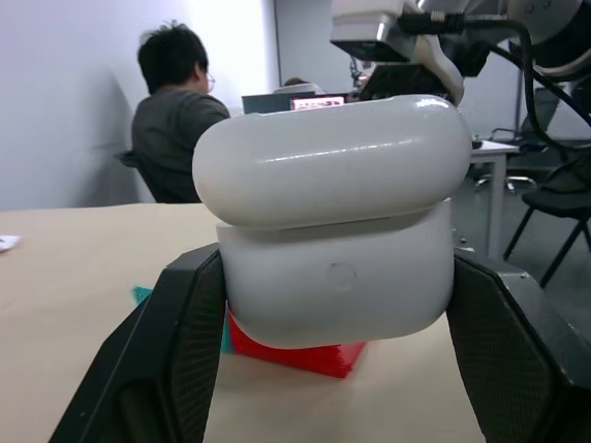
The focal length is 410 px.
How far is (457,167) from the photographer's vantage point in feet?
0.25

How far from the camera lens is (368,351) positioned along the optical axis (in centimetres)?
24.3

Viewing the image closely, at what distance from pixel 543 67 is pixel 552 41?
1.02 inches

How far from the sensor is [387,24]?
203 mm

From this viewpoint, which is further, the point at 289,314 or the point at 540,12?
the point at 540,12

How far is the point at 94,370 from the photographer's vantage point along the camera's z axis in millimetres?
62

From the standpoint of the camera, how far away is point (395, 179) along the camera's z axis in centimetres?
7.5

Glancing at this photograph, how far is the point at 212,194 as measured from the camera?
79mm

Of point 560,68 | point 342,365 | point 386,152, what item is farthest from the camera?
point 560,68

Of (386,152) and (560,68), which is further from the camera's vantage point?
(560,68)

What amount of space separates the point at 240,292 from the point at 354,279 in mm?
25

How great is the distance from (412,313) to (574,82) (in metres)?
0.33

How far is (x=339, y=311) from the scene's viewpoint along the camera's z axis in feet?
0.28

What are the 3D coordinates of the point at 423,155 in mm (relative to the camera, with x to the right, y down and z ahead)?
(24, -12, 75)

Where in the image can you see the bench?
(70,293)

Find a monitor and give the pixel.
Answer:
[287,102]

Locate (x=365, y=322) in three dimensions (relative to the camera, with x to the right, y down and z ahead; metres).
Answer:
(0.015, 0.022, 0.085)

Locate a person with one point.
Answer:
(179,127)

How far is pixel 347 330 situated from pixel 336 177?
0.03m

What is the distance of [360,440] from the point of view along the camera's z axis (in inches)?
6.86
